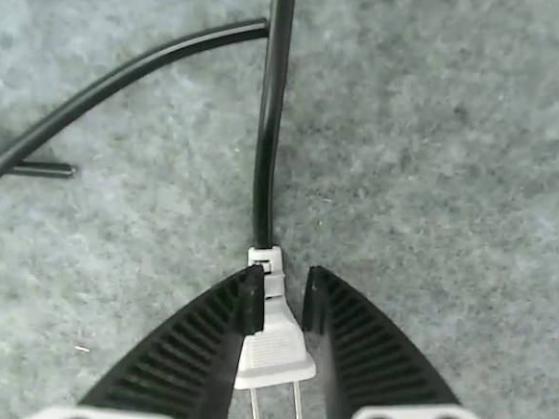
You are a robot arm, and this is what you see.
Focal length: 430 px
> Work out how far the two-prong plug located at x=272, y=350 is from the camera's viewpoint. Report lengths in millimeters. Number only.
126
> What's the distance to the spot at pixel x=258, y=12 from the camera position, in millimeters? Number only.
112
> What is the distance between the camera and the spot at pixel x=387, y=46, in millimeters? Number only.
112
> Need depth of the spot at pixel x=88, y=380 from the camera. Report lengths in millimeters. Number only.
142
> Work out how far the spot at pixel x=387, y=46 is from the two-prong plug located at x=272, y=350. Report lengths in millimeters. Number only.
90
